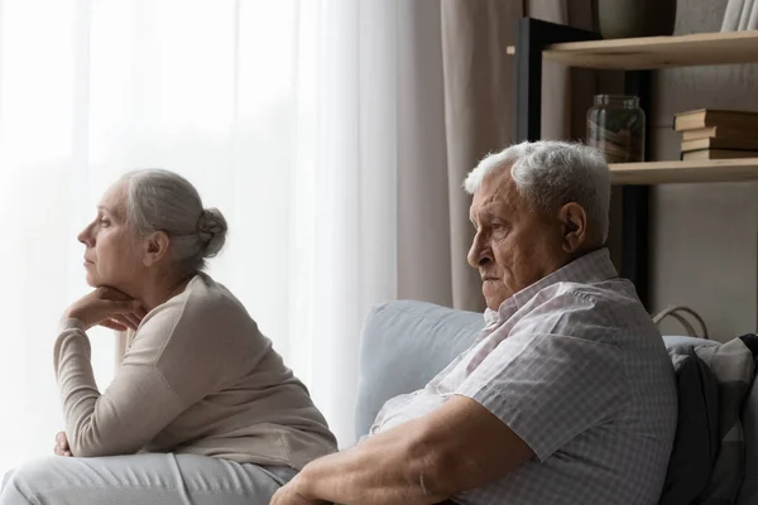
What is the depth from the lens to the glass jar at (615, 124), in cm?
302.3
